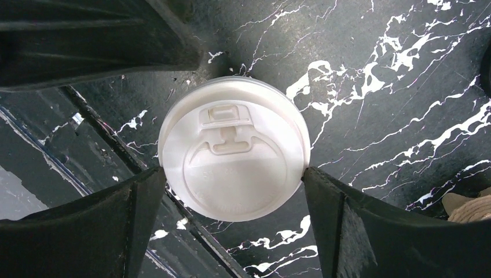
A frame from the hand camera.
Sighting down the gripper, is the white lid within 1 centimeter of that line?

Nope.

